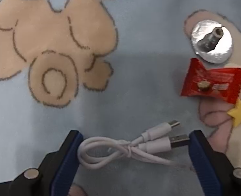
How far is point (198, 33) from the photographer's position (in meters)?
0.145

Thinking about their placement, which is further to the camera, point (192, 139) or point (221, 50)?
point (221, 50)

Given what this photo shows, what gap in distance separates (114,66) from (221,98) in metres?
0.084

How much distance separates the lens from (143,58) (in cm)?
14.1

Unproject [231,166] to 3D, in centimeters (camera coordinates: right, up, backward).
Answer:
(4.9, -3.2, -7.8)

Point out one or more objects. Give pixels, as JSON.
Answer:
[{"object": "cable", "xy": [131, 150]}]

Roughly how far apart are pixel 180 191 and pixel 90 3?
15.6cm

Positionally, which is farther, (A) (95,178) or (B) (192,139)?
(A) (95,178)

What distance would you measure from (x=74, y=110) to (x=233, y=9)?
0.159 meters

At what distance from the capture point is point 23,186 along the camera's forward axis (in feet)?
0.233

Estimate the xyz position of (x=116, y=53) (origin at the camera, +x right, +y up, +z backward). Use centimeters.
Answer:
(-0.3, 3.1, -14.0)

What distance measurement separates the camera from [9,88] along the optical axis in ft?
0.436

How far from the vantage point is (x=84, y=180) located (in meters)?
0.130

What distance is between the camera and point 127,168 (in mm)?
134

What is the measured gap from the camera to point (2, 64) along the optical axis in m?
0.134

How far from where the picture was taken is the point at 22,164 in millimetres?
129

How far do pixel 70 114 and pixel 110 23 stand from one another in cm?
7.1
